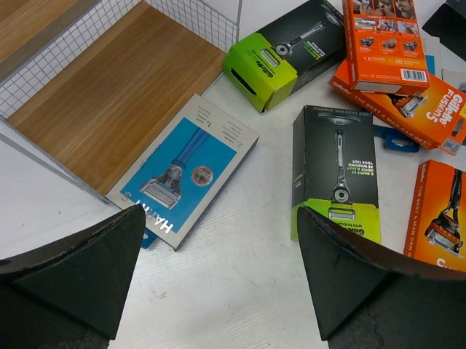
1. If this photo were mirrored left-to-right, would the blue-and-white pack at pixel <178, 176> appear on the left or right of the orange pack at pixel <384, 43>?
right
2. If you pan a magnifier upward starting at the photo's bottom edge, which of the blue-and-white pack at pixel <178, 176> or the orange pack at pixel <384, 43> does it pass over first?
the blue-and-white pack
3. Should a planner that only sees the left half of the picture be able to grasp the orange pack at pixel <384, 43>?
no
